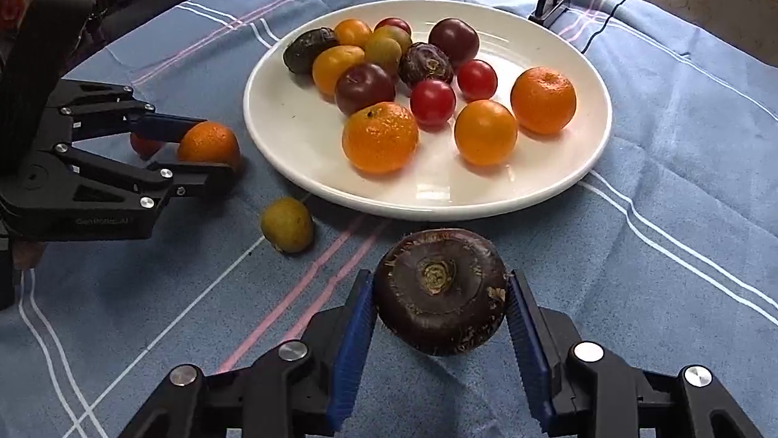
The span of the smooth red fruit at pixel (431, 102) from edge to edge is 1.1 inches.
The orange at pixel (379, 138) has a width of 1.7 inches.
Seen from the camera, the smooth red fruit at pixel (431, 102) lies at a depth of 9.3 inches.
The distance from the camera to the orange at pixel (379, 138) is 7.9 inches.
